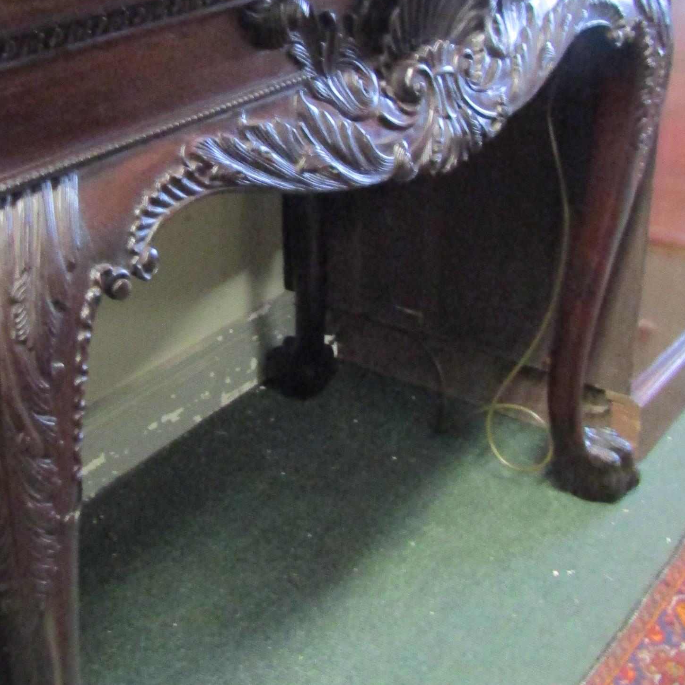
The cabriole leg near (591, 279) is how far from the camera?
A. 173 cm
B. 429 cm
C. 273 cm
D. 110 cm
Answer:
A
